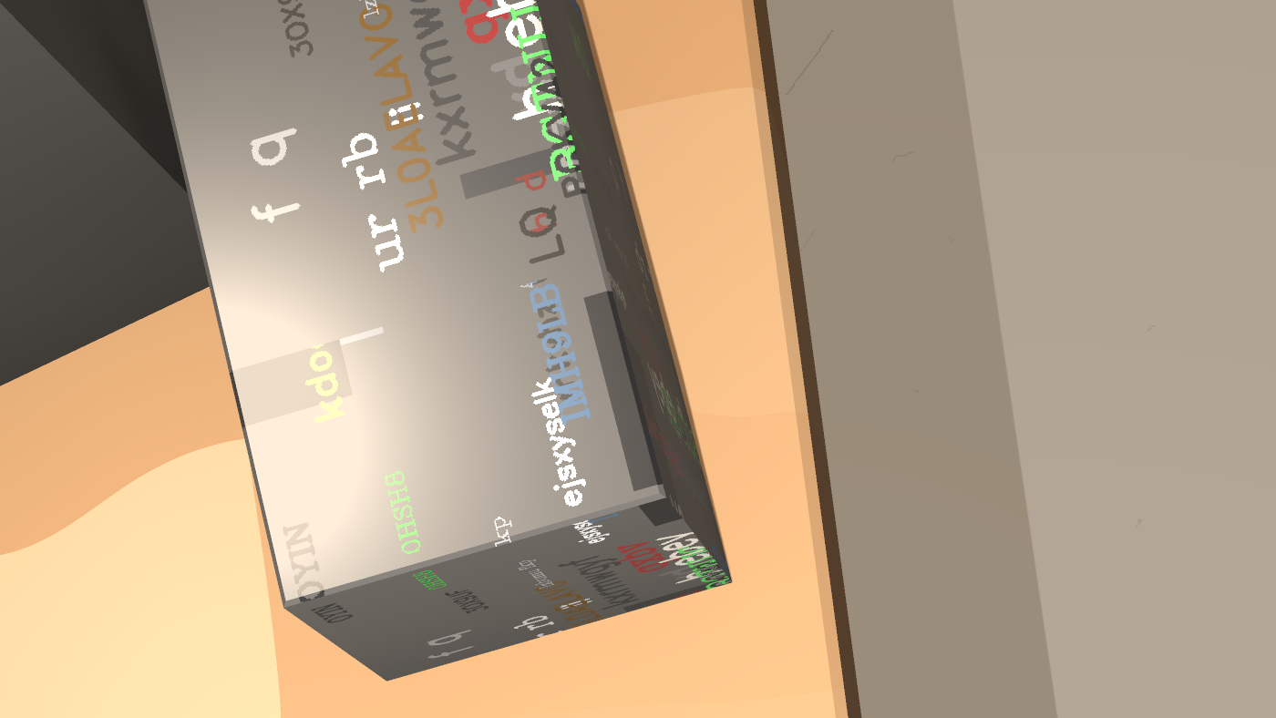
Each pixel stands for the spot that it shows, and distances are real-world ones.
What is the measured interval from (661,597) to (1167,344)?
3.206 ft

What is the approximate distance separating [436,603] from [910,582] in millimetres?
995

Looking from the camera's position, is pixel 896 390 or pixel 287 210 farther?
pixel 896 390

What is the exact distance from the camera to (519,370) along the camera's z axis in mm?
640

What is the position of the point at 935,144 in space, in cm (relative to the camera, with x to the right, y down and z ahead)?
(12.7, -9.2, 168.9)

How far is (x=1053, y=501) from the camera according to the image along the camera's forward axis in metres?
1.64

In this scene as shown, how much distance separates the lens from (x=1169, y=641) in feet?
5.32

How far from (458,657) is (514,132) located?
0.11 metres

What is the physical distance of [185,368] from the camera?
0.73 meters

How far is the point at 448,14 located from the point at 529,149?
0.092 ft

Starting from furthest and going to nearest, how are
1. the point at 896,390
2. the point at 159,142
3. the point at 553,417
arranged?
the point at 896,390 → the point at 159,142 → the point at 553,417

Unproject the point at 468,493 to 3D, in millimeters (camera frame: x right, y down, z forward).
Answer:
(-27, 22, 637)

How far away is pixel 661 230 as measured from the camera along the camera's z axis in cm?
72.1

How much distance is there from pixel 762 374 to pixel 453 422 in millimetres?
89

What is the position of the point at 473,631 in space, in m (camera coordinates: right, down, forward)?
(-0.029, 0.048, 0.688)

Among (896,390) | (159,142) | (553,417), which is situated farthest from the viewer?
(896,390)

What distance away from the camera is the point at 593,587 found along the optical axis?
67.9cm

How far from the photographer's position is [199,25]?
2.180ft

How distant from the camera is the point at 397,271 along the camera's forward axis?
2.126 feet

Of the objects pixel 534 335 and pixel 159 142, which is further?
pixel 159 142

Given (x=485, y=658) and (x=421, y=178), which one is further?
(x=485, y=658)

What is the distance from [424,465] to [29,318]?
10.6cm

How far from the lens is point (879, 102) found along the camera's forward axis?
169.7 centimetres
